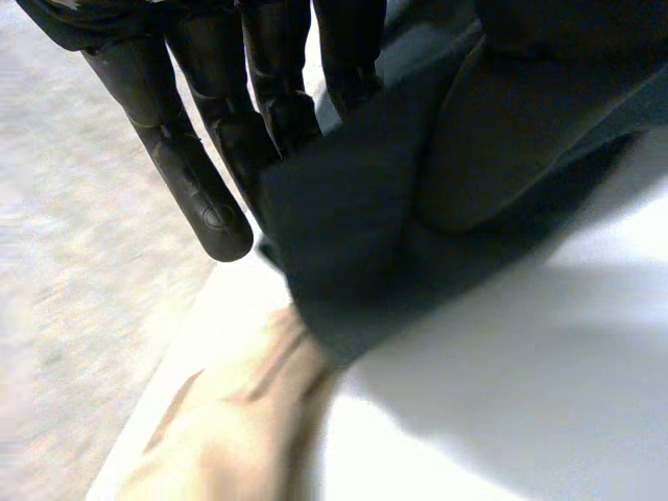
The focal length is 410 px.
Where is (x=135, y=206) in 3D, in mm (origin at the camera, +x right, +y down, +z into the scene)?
(-232, -56, 474)

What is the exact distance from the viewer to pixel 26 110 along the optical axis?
0.426 meters

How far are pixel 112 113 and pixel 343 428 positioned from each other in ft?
1.538

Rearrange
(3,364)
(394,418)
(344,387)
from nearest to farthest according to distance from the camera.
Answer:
(394,418), (344,387), (3,364)

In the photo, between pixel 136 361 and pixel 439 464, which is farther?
pixel 136 361

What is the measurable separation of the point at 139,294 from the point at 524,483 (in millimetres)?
455

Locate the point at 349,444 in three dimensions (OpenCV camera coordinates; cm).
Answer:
(0.5, 7.0, 15.1)

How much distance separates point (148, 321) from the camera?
468 millimetres

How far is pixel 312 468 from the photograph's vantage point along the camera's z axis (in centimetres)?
15.7

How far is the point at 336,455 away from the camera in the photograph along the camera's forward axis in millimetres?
152

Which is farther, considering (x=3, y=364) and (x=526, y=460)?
(x=3, y=364)

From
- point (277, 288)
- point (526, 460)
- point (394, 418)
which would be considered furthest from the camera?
point (277, 288)

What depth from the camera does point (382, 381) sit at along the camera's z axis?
0.512 feet

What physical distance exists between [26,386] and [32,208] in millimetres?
180

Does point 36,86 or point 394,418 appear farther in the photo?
point 36,86

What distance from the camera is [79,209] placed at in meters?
0.443

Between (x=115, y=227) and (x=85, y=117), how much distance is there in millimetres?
127

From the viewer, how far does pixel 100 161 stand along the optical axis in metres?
0.459

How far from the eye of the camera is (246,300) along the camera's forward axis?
34.1 cm

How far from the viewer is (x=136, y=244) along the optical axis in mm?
470

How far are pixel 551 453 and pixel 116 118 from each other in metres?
0.526

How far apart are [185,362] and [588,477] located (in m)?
0.366

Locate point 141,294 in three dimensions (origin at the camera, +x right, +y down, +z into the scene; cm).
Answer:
(-22.2, 4.7, 46.7)
